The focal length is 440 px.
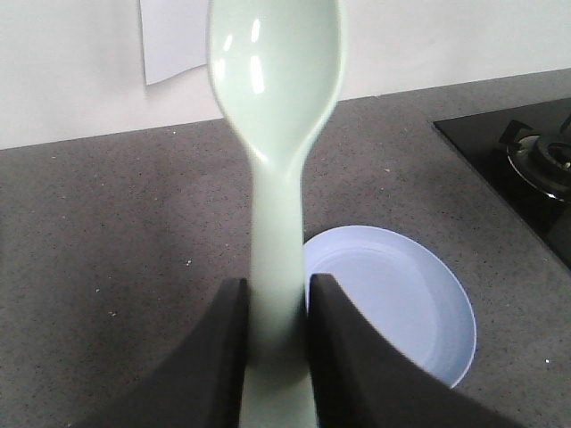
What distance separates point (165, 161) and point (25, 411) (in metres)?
0.36

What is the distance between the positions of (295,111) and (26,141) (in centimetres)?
63.6

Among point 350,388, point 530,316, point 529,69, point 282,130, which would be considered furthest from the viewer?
point 529,69

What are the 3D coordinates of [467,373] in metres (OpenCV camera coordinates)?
(0.212, 0.197, 0.486)

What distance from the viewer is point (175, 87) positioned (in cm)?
66.8

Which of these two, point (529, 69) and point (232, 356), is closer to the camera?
point (232, 356)

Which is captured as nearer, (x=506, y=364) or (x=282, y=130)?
(x=282, y=130)

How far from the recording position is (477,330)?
20.60 inches

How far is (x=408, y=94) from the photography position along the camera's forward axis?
0.85m

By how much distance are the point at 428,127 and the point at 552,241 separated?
273 millimetres

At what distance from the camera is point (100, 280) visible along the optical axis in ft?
1.68

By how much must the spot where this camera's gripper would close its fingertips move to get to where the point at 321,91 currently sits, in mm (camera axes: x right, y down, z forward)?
(13, -60, 8)

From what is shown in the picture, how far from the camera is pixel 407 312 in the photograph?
0.52m

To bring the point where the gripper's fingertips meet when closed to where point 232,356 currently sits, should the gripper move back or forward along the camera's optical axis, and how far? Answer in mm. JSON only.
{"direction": "back", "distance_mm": 42}

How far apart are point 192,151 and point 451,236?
0.40 metres

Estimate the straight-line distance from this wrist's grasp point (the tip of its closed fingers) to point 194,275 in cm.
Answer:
42.7

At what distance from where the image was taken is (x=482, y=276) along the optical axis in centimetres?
57.7

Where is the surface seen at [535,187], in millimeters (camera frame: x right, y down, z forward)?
(408, -10, 694)

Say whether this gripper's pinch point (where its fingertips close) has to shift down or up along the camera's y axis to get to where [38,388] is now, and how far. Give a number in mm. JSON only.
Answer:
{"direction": "down", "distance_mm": 158}

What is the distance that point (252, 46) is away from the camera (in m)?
0.13

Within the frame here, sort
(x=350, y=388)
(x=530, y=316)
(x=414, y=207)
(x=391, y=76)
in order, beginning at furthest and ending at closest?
(x=391, y=76), (x=414, y=207), (x=530, y=316), (x=350, y=388)

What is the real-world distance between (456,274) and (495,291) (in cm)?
5.0

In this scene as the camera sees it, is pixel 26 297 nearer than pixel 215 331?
No

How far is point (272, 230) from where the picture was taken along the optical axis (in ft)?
0.38

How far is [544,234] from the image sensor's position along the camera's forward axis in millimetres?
633

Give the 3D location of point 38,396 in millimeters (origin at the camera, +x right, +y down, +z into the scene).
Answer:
(-226, 194, 423)
